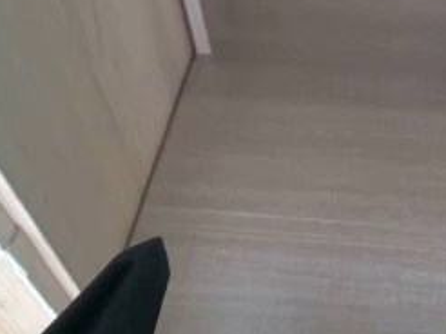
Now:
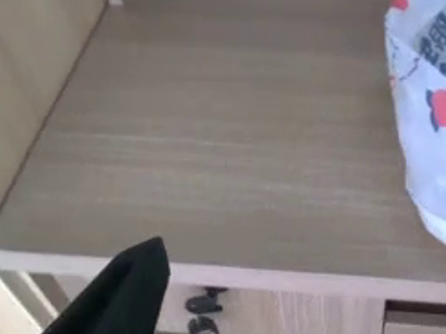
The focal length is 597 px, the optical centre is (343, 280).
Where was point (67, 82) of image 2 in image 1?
[165, 147]
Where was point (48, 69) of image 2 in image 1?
[149, 137]
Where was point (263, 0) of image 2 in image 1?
[365, 49]
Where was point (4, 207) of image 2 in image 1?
hidden
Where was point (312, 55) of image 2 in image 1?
[428, 114]
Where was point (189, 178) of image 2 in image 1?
[316, 265]
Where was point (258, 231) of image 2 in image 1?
[402, 331]
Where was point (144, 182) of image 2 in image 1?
[266, 270]
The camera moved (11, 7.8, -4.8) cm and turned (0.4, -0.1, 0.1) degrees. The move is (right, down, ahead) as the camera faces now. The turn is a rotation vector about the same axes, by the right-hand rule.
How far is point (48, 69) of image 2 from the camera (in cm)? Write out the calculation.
Match in image 1: (149, 137)
Lens distortion: too large to triangulate
Depth ≈ 53.2 cm
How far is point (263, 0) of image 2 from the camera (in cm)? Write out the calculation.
Match in image 1: (365, 49)
Lens distortion: small
Corrected for the turn = (365, 49) rotated by (-0.4, 0.1, -0.1) degrees = (366, 54)
Shift in x = 366 − 263 = 103 px
Pixels from centre = 366 − 343 = 23 px
Depth = (focal length × move right − pixels from centre × move ahead) ÷ shift = (597 × 11 − 23 × (-4.8)) ÷ 103 = (6567 − (-110.4)) ÷ 103 = 6677.4 ÷ 103 = 64.8 cm
